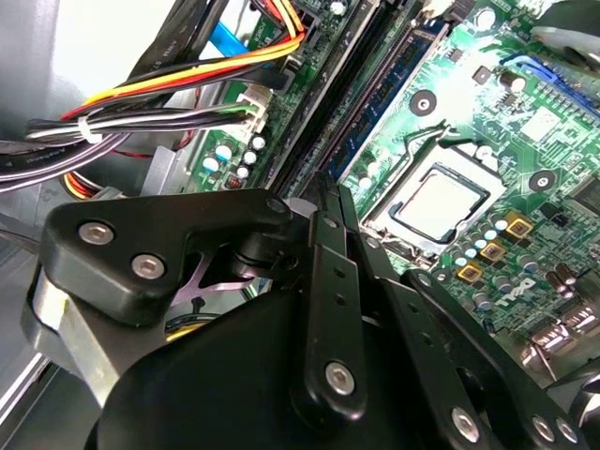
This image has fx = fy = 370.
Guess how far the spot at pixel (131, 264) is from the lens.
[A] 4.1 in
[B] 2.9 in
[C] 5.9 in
B
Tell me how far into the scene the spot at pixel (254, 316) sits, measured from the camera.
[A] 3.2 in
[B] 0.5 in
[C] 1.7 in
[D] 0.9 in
A
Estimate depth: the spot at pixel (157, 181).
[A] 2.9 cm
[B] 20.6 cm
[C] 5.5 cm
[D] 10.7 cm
B
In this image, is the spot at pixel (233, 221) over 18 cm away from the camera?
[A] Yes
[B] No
B
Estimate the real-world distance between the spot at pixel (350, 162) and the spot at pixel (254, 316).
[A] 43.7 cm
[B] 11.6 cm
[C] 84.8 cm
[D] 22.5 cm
B
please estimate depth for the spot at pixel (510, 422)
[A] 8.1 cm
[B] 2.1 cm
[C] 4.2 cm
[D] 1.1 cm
A
